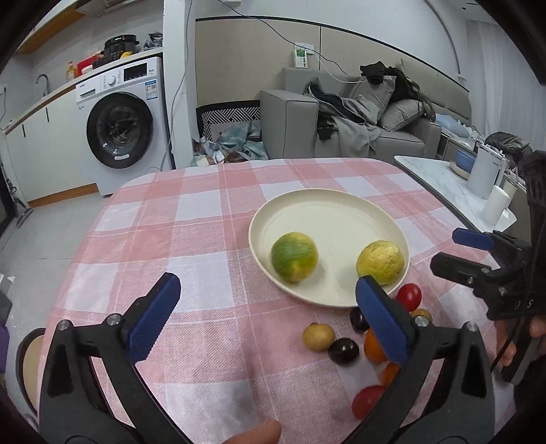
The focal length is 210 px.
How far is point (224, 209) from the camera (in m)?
0.31
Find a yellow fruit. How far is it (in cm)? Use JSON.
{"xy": [379, 262], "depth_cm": 17.6}
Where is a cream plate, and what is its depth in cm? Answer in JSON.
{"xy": [307, 212], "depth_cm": 29.6}
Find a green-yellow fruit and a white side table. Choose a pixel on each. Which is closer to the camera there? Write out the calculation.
Green-yellow fruit: at (294, 257), depth ≈ 18.1 cm
White side table: at (440, 181), depth ≈ 64.4 cm
Compare the depths: 18.1 < 64.4
Closer: green-yellow fruit
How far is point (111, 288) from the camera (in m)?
0.18
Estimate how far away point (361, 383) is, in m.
0.12
